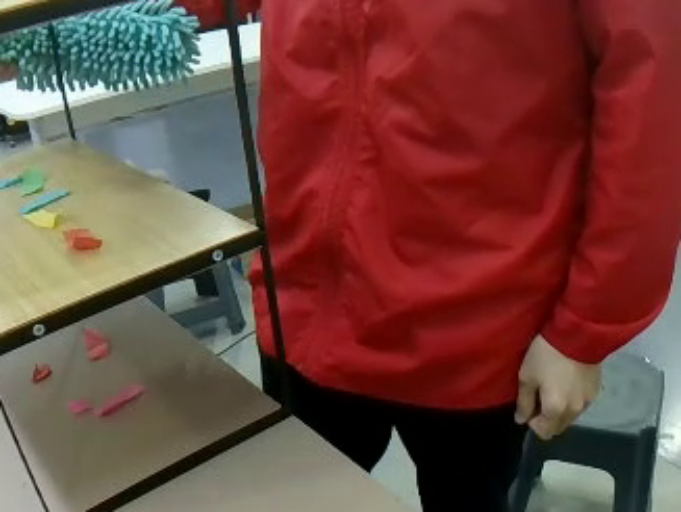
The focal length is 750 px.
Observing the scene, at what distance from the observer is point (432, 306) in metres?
0.601

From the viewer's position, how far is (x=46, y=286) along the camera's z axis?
1.527ft

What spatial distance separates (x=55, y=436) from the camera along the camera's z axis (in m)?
0.582

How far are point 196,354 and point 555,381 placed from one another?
325 millimetres

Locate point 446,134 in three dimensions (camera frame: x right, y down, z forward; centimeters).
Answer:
(7.8, -9.1, 54.9)

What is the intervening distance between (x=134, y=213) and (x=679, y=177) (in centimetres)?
41.0

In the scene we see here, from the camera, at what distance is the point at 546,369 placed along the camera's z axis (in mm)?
572

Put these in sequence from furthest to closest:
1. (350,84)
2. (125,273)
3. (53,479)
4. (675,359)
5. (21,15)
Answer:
(675,359) > (350,84) > (53,479) > (125,273) > (21,15)

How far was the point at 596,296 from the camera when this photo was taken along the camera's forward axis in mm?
538

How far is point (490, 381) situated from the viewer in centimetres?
63.9

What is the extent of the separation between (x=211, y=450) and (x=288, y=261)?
202 millimetres

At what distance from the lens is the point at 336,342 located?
678 mm

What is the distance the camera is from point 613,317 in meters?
0.541

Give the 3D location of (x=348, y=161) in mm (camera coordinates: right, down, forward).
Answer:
(7, -78, 609)

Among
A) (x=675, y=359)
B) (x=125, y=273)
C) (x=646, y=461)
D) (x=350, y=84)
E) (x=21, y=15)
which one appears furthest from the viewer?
(x=675, y=359)

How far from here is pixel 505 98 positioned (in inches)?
20.86

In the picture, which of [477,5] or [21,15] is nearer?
[21,15]

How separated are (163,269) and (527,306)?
29.6 centimetres

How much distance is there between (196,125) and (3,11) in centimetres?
403.8

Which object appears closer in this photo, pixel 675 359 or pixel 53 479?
pixel 53 479

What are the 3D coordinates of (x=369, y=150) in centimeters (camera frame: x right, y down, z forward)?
(2.3, -8.4, 59.1)

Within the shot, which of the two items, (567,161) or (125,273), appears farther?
(567,161)

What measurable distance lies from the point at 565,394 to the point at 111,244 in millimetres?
362
